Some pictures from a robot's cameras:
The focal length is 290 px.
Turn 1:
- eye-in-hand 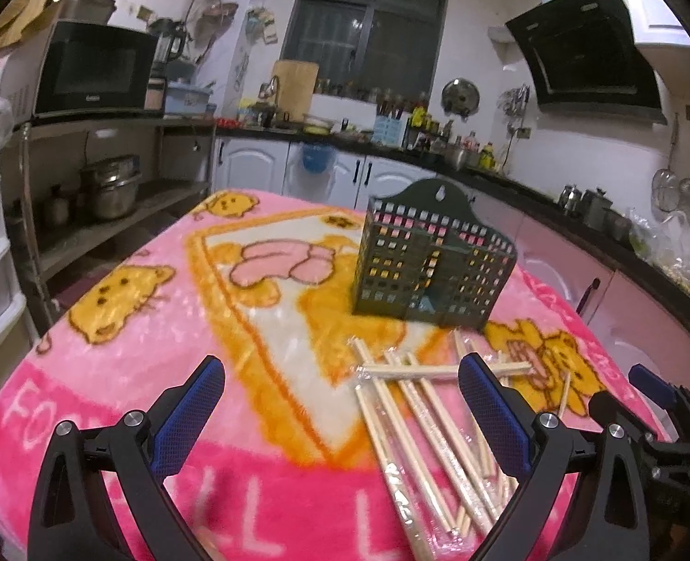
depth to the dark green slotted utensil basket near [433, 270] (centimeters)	30.9
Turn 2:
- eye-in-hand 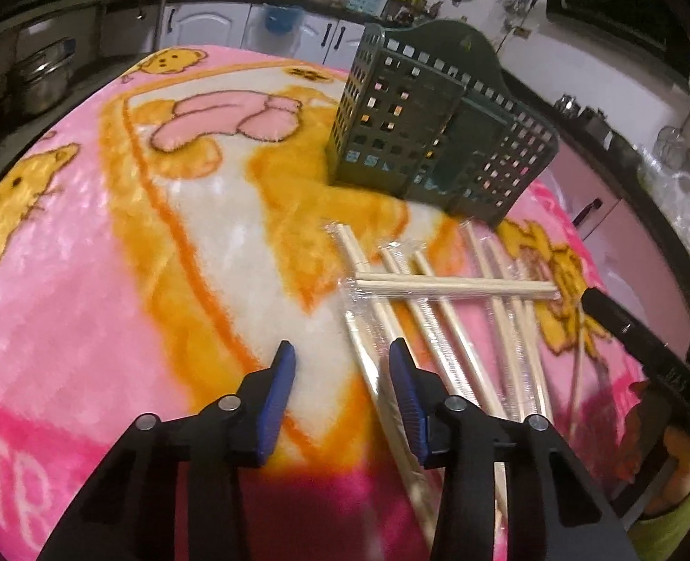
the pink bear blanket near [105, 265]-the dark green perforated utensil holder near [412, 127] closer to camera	pink bear blanket
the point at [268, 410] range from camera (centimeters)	7.8
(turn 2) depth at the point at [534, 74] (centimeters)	93.9
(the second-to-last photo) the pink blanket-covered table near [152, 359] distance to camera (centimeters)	19.3
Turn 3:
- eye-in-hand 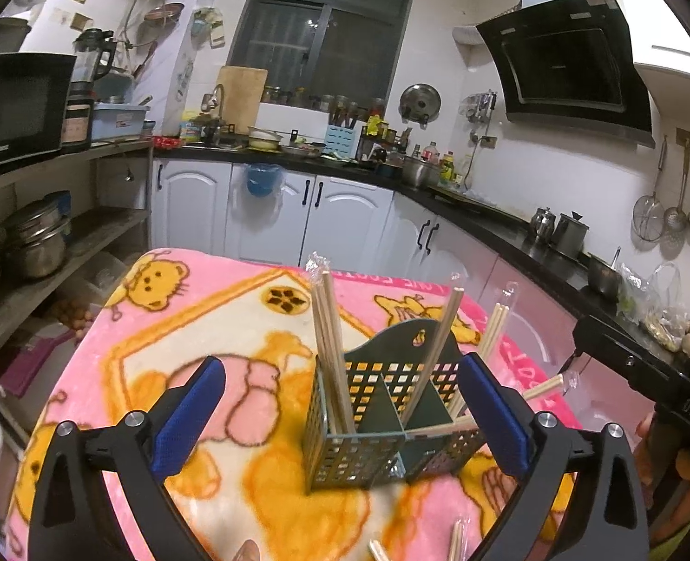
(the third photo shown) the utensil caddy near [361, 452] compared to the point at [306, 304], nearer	utensil caddy near [361, 452]
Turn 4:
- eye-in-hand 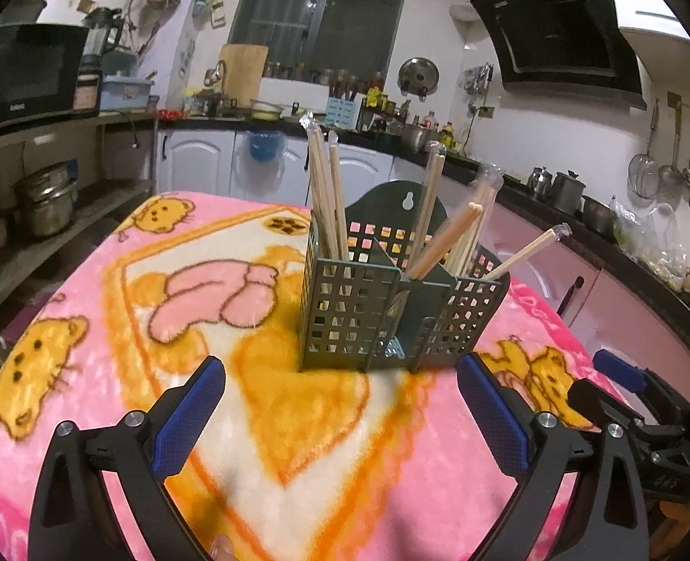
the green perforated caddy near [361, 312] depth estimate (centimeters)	21.9
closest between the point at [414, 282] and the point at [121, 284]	point at [414, 282]
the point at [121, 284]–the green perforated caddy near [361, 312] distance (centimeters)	28.8
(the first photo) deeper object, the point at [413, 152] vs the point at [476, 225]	point at [413, 152]
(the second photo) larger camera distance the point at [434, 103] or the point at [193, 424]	point at [434, 103]
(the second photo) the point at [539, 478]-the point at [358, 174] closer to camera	point at [539, 478]
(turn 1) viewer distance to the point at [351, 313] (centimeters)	31.6
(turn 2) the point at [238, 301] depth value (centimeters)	12.5
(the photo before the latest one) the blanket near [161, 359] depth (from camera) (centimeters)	30.7
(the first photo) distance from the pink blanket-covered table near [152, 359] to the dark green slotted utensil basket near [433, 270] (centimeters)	29.3
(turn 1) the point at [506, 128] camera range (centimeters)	157.0
